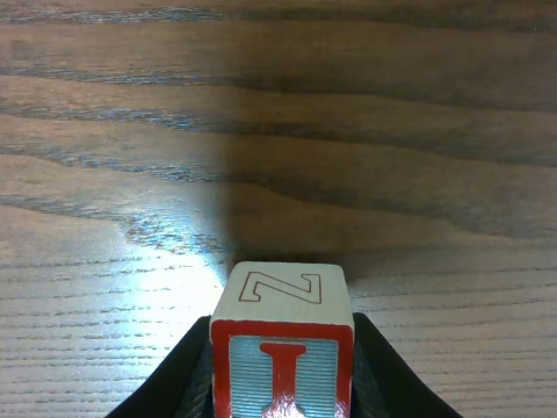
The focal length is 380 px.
The distance from the camera to the surface at (309,276) is 9.8cm.
The distance from the camera to the surface at (270,20) is 9.2cm.
The distance from the camera to the surface at (258,161) is 10.2cm.
The distance from the camera to the surface at (446,312) is 11.3cm.
